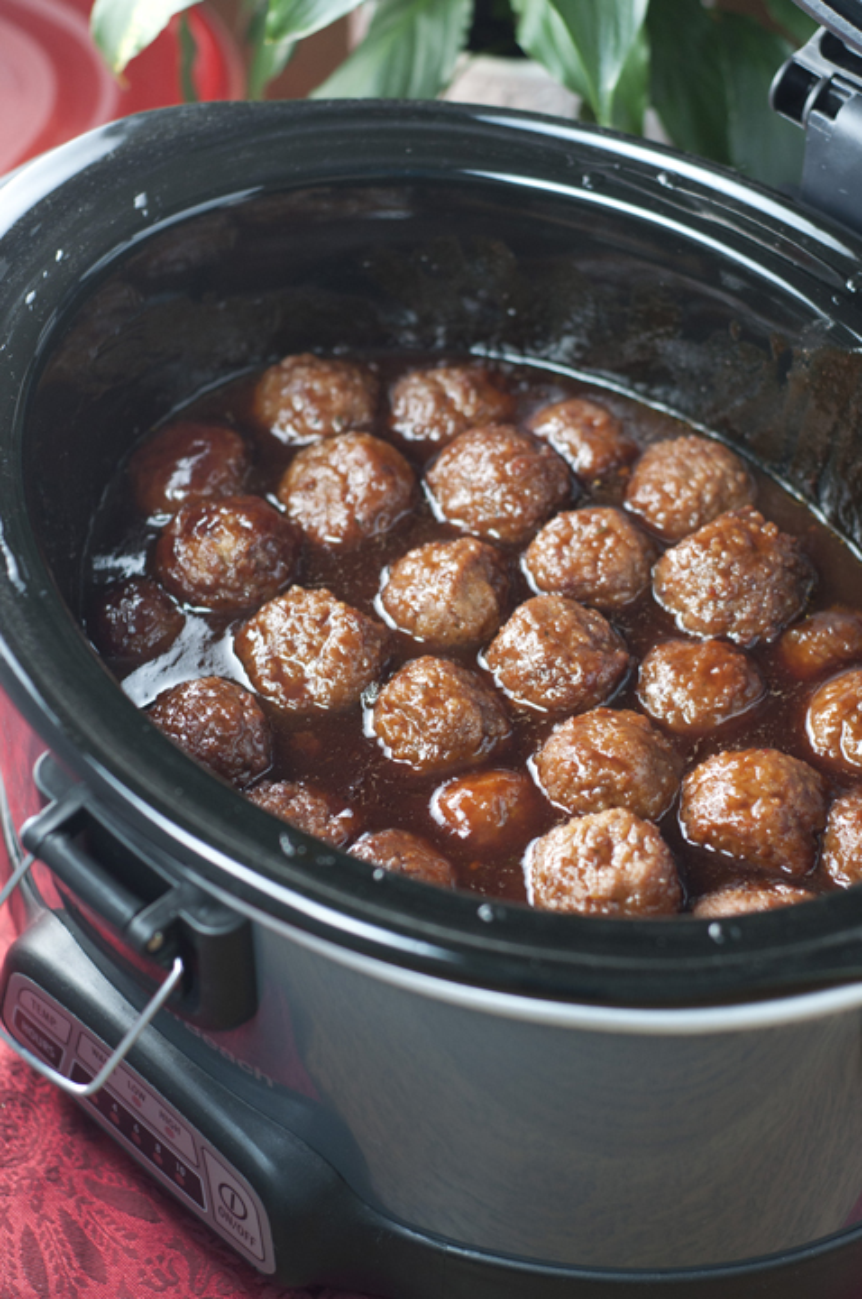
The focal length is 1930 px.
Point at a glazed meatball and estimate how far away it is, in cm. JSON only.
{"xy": [734, 580], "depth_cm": 40.6}
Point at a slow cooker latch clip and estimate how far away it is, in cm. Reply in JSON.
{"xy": [143, 902], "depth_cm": 31.8}
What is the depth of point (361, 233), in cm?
43.6
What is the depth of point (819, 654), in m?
0.402
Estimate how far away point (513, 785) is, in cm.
37.7
